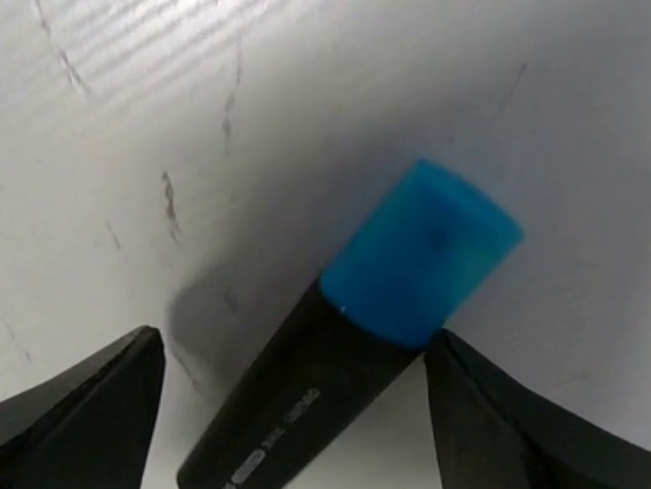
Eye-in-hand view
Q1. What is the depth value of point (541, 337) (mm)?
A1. about 143 millimetres

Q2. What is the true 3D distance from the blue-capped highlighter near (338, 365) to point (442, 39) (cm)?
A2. about 6.7 centimetres

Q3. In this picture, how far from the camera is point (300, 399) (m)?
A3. about 0.141 metres

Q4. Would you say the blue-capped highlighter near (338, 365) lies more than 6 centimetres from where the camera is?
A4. yes

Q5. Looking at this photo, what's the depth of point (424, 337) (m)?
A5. about 0.135 metres

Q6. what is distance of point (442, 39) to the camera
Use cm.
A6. about 11.9 centimetres

